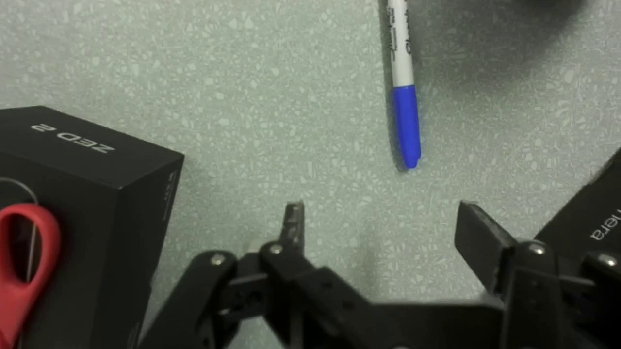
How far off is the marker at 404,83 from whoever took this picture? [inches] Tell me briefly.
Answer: About 8.3 inches.
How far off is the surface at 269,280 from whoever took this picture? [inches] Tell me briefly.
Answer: About 4.5 inches.
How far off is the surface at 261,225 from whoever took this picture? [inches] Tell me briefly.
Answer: About 9.9 inches.
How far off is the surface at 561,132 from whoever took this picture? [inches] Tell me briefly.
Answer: About 8.7 inches.
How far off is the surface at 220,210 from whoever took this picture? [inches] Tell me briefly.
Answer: About 9.9 inches.
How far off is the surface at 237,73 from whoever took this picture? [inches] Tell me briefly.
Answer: About 8.8 inches.
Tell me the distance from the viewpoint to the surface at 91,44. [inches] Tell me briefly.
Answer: Maybe 8.8 inches.
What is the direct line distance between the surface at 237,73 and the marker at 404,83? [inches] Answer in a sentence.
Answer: The distance is about 4.1 inches.
